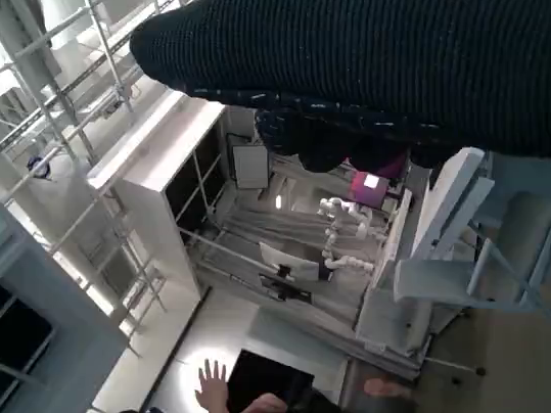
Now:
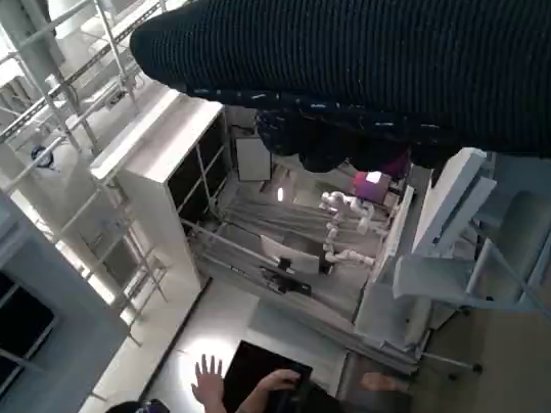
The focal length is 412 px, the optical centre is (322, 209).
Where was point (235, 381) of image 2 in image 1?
[236, 391]
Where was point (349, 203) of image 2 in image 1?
[347, 209]
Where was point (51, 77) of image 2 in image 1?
[47, 88]
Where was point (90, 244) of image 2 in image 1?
[88, 255]
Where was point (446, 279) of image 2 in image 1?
[446, 281]
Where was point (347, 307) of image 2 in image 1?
[347, 313]
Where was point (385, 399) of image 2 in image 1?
[388, 405]
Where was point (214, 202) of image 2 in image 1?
[212, 211]
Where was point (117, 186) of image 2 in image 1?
[114, 196]
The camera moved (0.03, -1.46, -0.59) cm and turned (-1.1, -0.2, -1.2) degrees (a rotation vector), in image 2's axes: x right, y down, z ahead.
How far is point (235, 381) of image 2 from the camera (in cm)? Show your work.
In image 1: (236, 391)
Lens distortion: small
Without the rotation = (236, 391) rotated by (1.1, 0.2, 1.2) degrees = (235, 380)
Disparity in y = 380 - 381 = -1 px, too small to triangulate
Depth ≈ 374.3 cm
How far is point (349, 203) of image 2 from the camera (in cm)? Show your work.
In image 1: (347, 209)
Lens distortion: small
Without the rotation = (347, 209) rotated by (1.1, 0.2, 1.2) degrees = (349, 202)
Disparity in y = 202 - 203 = -1 px, too small to triangulate
Depth ≈ 393.6 cm
